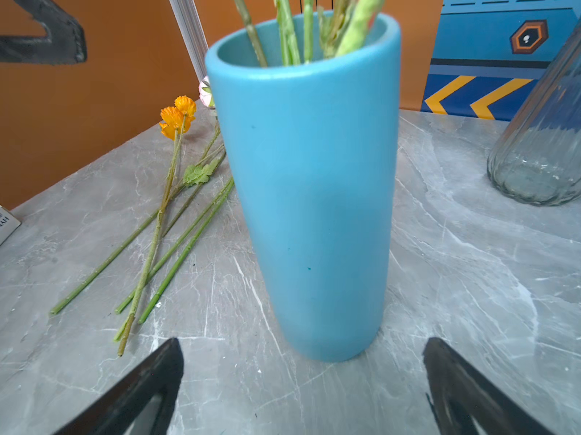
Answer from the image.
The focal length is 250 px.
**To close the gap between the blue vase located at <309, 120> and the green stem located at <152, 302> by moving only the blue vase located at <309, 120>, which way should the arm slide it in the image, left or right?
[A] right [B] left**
B

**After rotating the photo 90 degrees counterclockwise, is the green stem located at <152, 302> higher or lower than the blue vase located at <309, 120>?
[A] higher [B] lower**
B

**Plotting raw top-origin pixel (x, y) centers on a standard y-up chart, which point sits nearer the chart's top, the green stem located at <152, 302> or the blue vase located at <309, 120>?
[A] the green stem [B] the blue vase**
A

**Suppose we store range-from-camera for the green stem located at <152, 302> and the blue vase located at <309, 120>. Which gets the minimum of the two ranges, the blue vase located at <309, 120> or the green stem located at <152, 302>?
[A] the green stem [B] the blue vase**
B

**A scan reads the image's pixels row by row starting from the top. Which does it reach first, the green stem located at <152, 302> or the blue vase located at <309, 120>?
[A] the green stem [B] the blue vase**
B

